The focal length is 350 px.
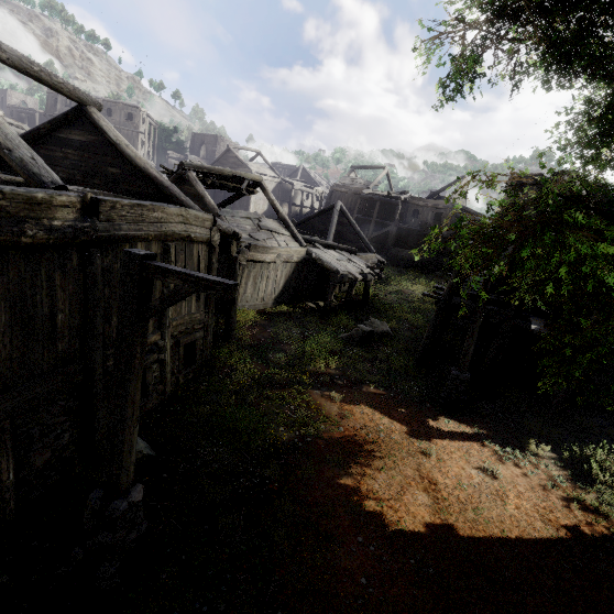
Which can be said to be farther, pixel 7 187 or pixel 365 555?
pixel 365 555

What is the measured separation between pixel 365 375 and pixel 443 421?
10.1 ft

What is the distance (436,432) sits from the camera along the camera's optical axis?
10517 millimetres

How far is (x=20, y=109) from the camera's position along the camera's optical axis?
2271 inches

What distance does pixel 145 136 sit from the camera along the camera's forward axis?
44.7m

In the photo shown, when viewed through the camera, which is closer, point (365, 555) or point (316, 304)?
point (365, 555)

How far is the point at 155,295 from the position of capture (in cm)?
842

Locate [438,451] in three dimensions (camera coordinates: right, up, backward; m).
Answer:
(3.57, -3.90, -9.64)

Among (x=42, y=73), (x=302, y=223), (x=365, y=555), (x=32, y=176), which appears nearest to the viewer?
(x=32, y=176)

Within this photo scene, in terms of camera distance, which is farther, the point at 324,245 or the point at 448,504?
the point at 324,245

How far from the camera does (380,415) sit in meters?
10.9

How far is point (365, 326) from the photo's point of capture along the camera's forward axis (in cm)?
1780

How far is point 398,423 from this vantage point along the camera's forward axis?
35.0ft

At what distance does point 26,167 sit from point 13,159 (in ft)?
0.86

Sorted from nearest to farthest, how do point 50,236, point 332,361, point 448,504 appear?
1. point 50,236
2. point 448,504
3. point 332,361

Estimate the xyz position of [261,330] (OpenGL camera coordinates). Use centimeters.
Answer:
(-198, -102, -1545)

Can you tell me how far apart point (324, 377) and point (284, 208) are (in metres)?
39.3

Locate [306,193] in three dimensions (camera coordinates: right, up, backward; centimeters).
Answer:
(-3, 1665, -5078)

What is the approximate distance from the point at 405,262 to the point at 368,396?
1007 inches

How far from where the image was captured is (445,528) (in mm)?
7329

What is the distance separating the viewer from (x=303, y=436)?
9.26m

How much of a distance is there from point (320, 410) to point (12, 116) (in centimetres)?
7890

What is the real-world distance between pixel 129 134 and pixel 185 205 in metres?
41.3
